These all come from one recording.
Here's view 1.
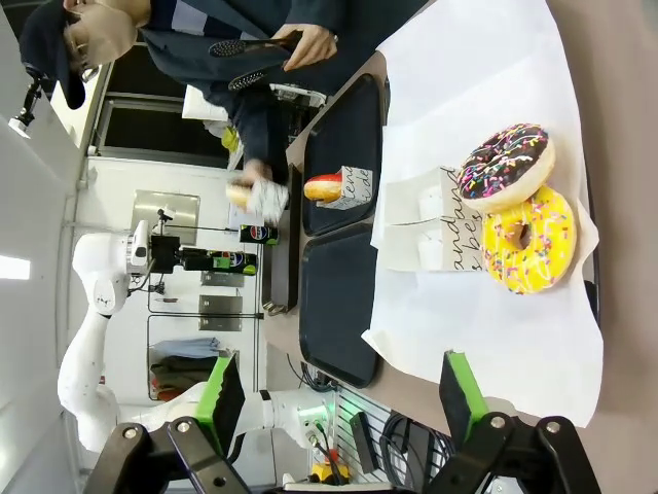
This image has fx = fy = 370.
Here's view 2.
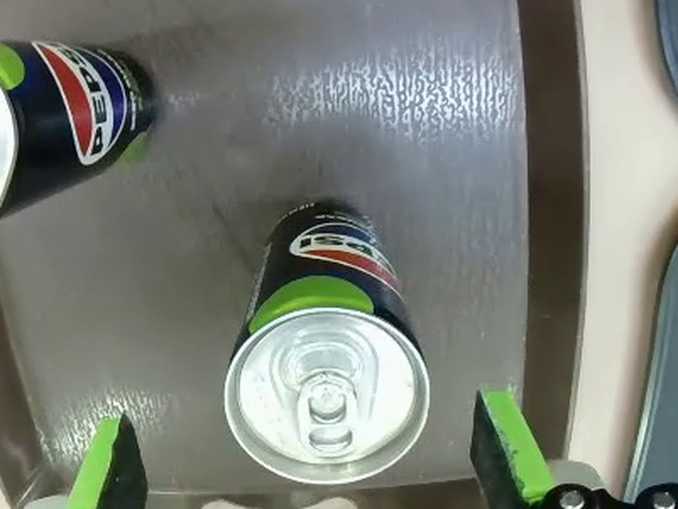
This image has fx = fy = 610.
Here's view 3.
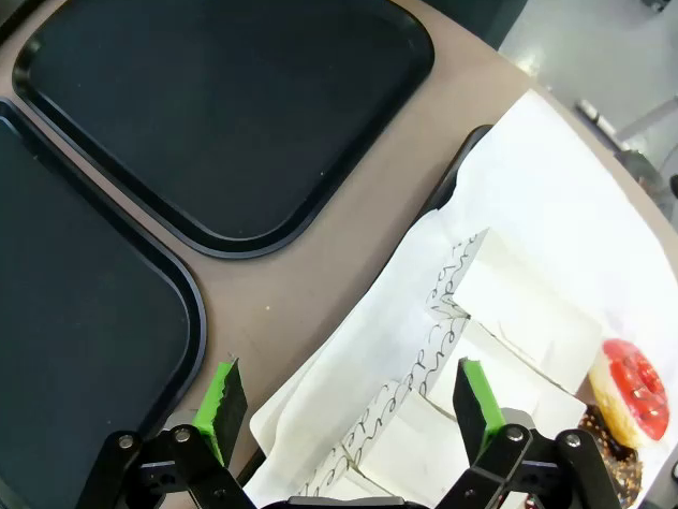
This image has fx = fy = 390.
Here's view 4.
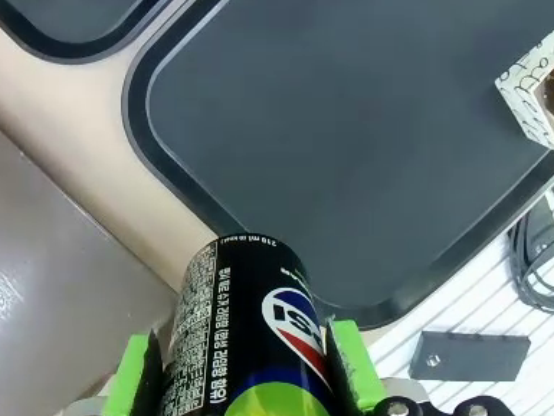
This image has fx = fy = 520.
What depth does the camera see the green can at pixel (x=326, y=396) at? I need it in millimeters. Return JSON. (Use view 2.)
{"result_mm": 150}

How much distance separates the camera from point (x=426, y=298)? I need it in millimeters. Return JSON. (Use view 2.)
{"result_mm": 272}

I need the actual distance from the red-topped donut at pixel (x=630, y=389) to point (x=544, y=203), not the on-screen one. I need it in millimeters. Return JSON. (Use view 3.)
{"result_mm": 153}

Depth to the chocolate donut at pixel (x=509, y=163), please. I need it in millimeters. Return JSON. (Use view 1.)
{"result_mm": 256}

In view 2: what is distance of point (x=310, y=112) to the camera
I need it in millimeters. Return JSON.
{"result_mm": 246}

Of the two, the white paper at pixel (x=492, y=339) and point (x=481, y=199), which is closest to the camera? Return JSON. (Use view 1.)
{"result": "point (x=481, y=199)"}

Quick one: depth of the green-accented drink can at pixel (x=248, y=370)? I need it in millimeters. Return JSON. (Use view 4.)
{"result_mm": 111}

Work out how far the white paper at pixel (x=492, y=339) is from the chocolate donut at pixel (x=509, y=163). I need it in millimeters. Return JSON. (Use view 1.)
{"result_mm": 171}

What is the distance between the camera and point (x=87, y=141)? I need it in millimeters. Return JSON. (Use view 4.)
{"result_mm": 344}

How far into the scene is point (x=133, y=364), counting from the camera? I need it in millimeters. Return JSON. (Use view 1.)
{"result_mm": 3117}

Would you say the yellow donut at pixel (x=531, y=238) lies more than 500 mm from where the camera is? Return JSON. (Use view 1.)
{"result": false}

